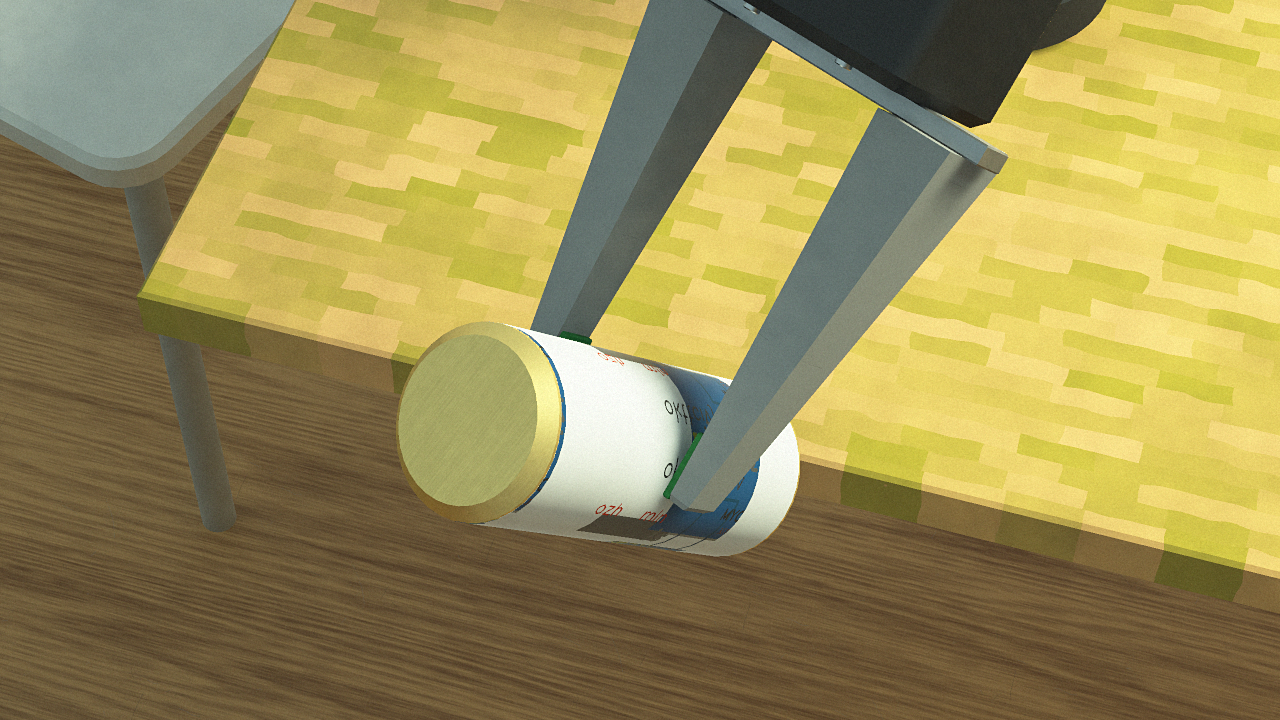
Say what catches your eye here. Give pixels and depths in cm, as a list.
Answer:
- can (575, 443): 65.9 cm

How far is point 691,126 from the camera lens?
28.25 inches

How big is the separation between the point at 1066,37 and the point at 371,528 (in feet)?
3.39

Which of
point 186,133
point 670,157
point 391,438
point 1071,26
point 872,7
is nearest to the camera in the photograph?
point 872,7

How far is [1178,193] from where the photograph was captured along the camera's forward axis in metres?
1.14

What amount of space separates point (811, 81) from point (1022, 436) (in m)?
0.22

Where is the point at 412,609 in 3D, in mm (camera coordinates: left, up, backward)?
(182, -200, -2045)

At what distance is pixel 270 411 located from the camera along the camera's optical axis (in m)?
2.16

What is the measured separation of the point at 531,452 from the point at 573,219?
3.85 inches

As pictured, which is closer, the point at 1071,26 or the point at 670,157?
the point at 670,157

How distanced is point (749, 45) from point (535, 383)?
0.419ft

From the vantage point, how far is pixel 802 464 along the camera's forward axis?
1059mm

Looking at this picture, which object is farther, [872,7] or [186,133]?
[186,133]

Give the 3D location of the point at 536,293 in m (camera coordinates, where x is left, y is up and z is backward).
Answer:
(0.045, 0.029, -1.107)

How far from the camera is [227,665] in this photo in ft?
6.61

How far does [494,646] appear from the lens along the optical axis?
2025 mm

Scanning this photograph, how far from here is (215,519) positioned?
2073 millimetres

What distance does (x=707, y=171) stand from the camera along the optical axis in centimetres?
115.0
